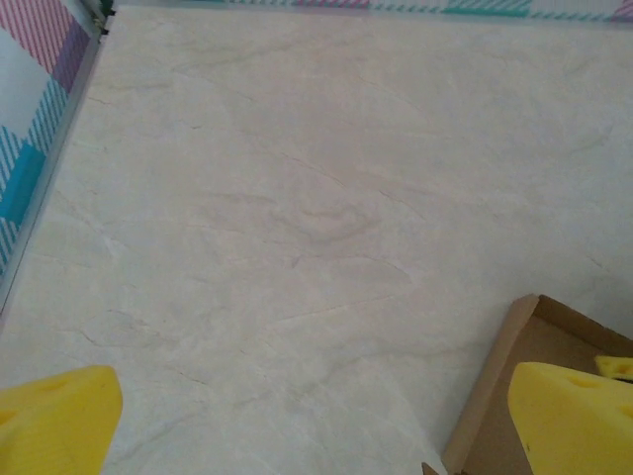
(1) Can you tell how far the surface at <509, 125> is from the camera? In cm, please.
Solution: Around 37.5 centimeters.
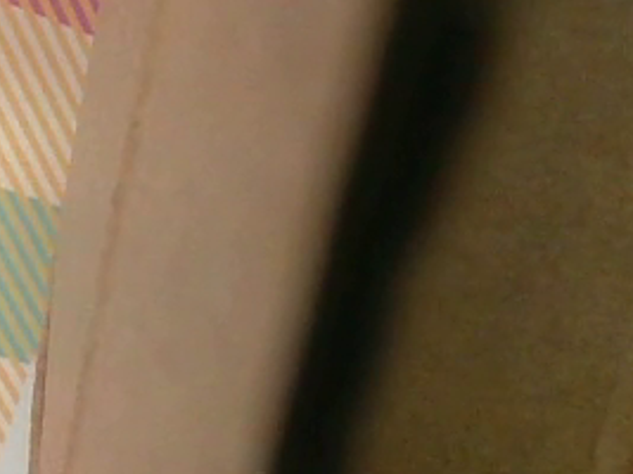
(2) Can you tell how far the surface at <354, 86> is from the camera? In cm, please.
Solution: Around 5.5 centimeters.
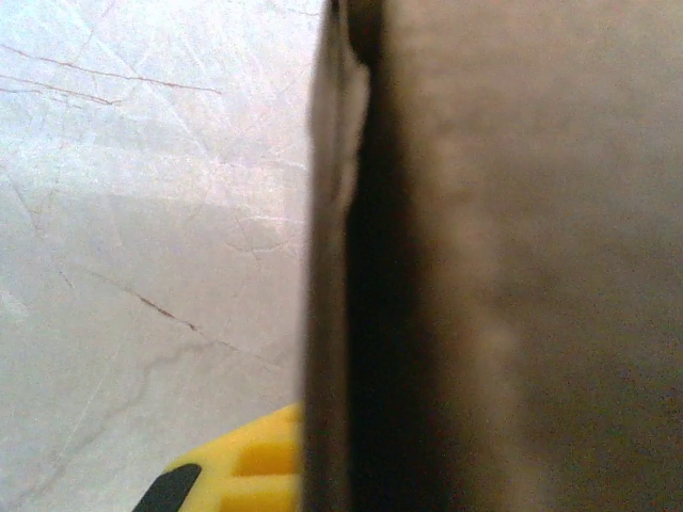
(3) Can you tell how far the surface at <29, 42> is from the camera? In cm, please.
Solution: Around 8.9 centimeters.
